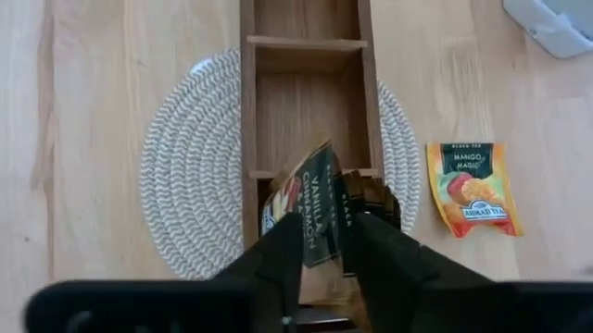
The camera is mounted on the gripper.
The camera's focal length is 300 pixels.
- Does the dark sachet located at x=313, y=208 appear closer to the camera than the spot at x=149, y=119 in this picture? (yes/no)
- yes
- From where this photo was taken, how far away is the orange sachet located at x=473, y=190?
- 0.233 meters, roughly.
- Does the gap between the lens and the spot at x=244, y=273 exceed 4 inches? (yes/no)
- no
